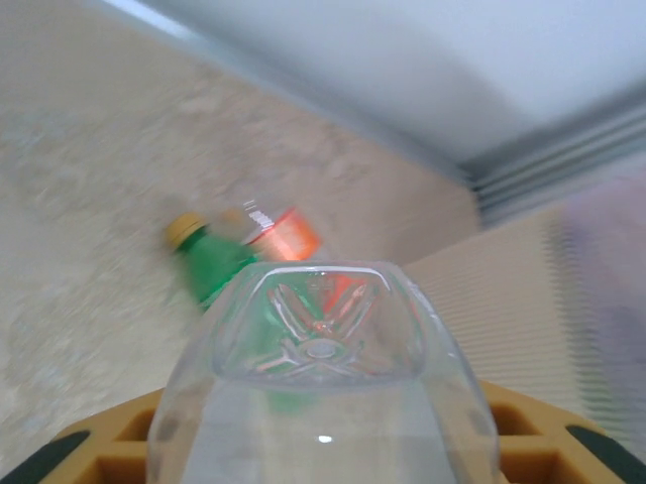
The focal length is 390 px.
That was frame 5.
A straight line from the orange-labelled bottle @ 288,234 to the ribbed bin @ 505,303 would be 7.3 inches long.
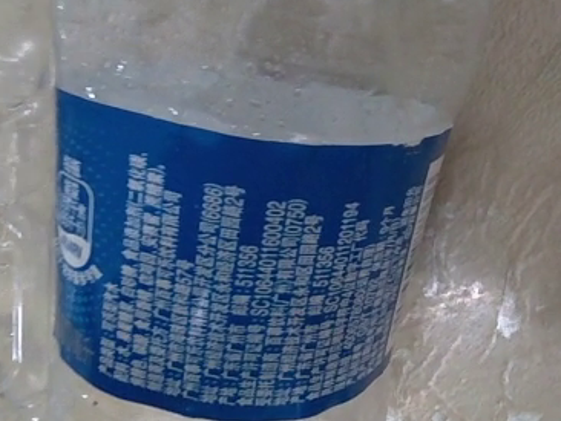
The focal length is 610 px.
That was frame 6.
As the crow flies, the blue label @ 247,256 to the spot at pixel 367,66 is 2.1 inches.
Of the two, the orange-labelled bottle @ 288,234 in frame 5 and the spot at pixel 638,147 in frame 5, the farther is the spot at pixel 638,147 in frame 5.
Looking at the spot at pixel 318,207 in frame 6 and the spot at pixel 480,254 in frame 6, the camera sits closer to the spot at pixel 318,207 in frame 6.
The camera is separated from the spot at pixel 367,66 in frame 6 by 4.5 inches.
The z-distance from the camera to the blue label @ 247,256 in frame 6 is 2.9 inches.
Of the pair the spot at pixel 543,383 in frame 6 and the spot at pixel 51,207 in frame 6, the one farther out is the spot at pixel 51,207 in frame 6.
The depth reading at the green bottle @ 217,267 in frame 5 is 11.6 inches.
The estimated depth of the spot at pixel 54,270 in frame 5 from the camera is 10.4 inches.
